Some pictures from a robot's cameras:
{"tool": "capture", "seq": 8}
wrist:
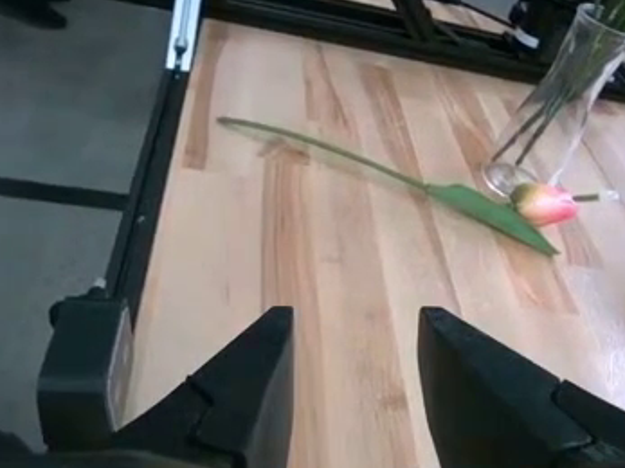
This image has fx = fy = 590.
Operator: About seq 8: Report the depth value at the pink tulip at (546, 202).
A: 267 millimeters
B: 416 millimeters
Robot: B
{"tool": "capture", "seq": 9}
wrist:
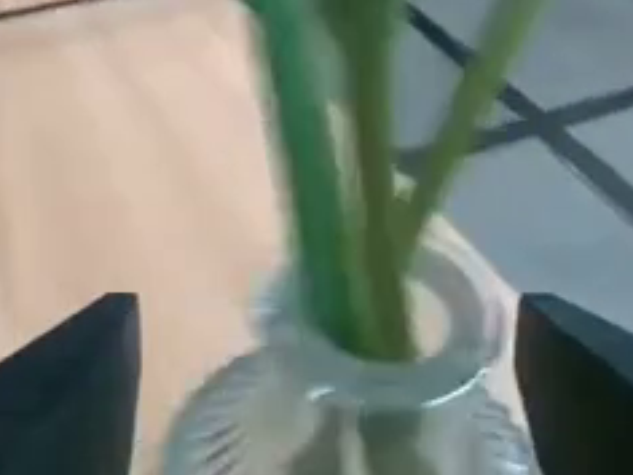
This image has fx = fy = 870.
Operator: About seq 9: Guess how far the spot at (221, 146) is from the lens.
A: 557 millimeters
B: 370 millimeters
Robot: A
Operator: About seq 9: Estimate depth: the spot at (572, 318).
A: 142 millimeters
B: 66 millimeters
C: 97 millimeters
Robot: C
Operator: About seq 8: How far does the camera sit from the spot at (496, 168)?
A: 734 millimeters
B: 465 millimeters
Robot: B
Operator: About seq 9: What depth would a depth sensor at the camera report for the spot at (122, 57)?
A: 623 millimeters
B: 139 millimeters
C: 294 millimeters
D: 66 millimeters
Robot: A
